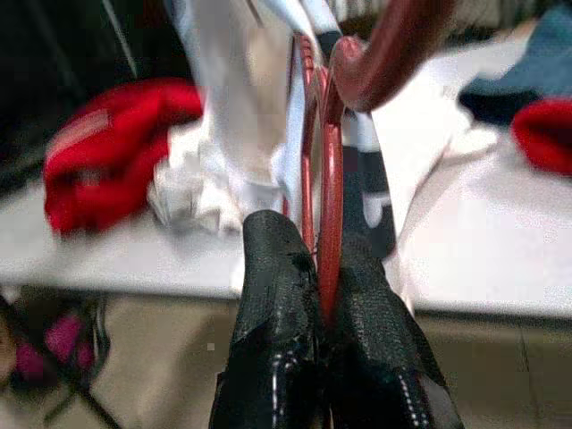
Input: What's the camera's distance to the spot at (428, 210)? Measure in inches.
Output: about 11.7 in
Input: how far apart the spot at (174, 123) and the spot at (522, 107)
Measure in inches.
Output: about 16.3 in
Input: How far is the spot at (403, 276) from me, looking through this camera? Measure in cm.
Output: about 24.3 cm
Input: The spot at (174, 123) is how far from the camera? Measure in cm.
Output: about 50.1 cm
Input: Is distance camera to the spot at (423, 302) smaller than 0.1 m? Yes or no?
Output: no
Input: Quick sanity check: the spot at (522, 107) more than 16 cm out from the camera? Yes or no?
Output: yes
